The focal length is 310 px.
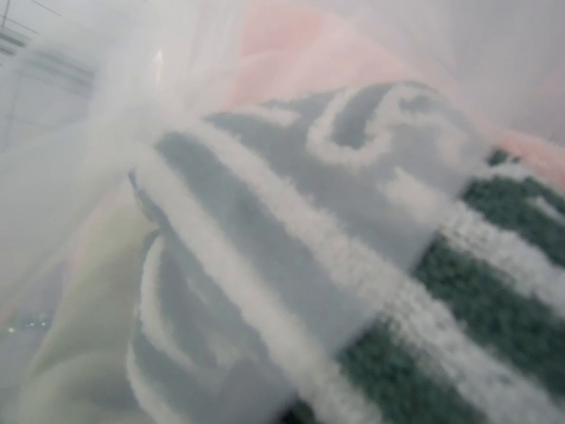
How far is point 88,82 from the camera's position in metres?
0.602

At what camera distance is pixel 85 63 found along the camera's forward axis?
563 mm

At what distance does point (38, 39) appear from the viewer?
0.523 m

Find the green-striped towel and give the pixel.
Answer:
(473,308)

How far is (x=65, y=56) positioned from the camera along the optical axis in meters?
0.554

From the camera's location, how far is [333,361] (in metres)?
0.045

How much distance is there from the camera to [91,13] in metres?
0.462

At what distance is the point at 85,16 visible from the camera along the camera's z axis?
1.534 feet
